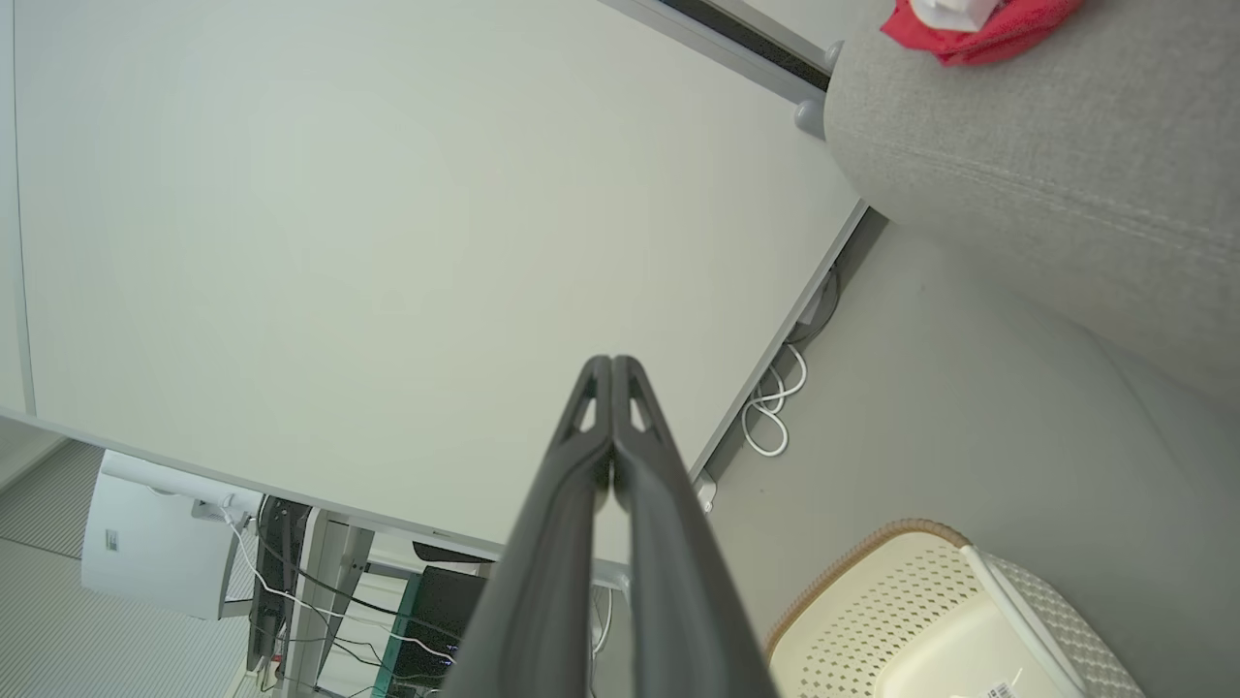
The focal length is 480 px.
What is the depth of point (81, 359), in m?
0.751
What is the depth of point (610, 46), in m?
0.611
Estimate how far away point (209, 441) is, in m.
0.845
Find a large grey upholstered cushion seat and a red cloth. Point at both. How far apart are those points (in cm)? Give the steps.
Large grey upholstered cushion seat: pixel (1052, 158), depth ≈ 19.0 cm
Red cloth: pixel (988, 45), depth ≈ 20.5 cm
Gap across the image ≈ 5.9 cm
Depth gap = 20.5 - 19.0 = 1.5 cm
Total distance = √(gap across the image² + depth gap²) = √(5.9² + 1.5²) = 6.1 cm
